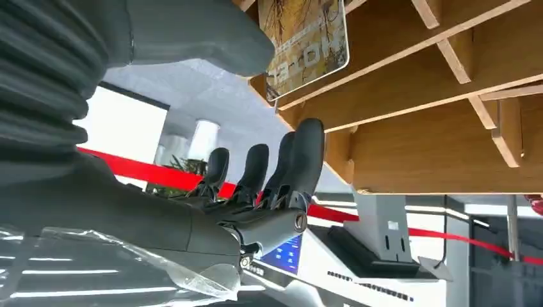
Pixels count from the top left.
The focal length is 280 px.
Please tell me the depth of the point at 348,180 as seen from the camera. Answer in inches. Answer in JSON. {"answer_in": 8.3}
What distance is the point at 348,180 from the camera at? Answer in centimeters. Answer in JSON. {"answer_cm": 21.0}
